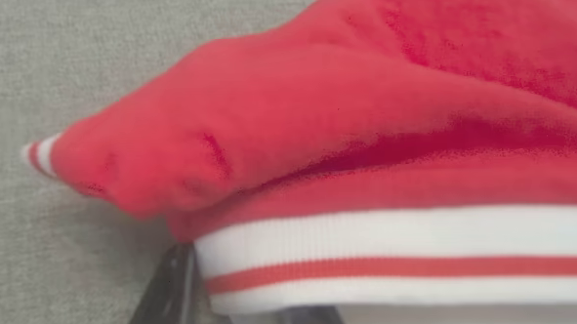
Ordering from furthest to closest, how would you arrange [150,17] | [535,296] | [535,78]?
[150,17] > [535,78] > [535,296]

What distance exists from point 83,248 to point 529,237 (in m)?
0.093

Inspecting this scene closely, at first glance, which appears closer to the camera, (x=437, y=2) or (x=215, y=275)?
(x=215, y=275)

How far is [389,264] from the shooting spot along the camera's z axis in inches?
3.31

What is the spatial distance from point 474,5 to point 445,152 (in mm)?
66

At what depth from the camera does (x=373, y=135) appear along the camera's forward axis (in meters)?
0.094

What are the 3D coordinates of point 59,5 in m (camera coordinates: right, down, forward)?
(-0.082, -0.056, 0.172)

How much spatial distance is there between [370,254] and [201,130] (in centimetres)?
3.7

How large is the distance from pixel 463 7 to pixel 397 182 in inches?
2.97

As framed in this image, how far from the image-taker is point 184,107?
9.1 centimetres

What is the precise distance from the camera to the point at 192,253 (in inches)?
3.70

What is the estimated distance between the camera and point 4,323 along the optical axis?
9.2 centimetres

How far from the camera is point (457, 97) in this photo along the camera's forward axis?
0.096 meters

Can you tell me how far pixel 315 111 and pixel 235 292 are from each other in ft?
0.120

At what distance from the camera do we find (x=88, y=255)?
0.348 ft

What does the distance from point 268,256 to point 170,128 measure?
0.097 ft

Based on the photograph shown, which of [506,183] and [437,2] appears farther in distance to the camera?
[437,2]

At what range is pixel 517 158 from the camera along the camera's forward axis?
0.098m

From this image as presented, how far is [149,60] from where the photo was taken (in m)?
0.157

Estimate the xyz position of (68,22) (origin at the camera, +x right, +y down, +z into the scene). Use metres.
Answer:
(-0.076, -0.048, 0.166)

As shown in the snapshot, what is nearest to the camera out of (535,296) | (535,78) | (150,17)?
(535,296)

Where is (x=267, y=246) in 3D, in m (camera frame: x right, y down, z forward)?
(-0.004, 0.016, 0.088)
